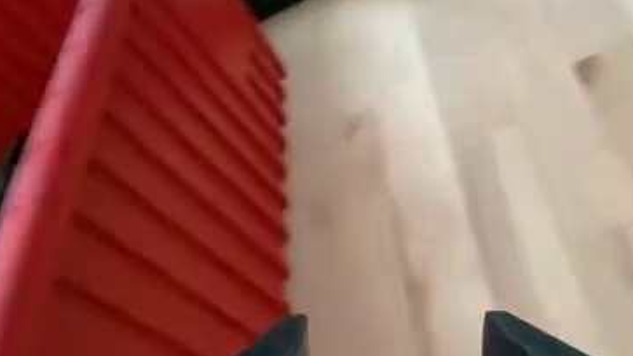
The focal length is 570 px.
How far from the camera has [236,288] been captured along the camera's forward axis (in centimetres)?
31.8

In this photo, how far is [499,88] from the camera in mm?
396

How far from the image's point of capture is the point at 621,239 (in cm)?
28.7

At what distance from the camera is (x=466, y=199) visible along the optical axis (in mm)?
353

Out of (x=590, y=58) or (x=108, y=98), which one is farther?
(x=590, y=58)

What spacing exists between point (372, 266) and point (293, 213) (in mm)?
88

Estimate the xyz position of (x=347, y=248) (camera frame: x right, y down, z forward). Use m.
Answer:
(0.021, 0.048, 0.377)

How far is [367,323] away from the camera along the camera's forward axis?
1.093ft

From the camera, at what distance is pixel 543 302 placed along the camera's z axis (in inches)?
11.32

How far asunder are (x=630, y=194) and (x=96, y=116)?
27.2cm

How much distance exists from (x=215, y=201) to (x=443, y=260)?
5.50 inches

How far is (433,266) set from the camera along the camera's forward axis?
33.5 cm

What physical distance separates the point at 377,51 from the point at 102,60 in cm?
27.8

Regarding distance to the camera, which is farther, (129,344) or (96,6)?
(96,6)

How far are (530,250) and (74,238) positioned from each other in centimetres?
23.2

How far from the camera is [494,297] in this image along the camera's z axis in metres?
0.304

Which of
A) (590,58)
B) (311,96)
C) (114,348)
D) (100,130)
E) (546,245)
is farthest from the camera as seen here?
(311,96)

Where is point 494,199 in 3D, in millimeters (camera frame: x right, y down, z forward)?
(109, 14, 343)

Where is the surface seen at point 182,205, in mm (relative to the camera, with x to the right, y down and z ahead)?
(-70, 15, 298)

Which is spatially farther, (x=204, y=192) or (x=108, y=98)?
(x=204, y=192)

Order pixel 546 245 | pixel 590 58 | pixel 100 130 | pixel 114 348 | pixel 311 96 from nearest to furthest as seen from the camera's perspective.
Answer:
pixel 114 348
pixel 100 130
pixel 546 245
pixel 590 58
pixel 311 96

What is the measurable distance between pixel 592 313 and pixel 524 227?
0.213ft

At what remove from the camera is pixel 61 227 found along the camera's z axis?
0.203 metres
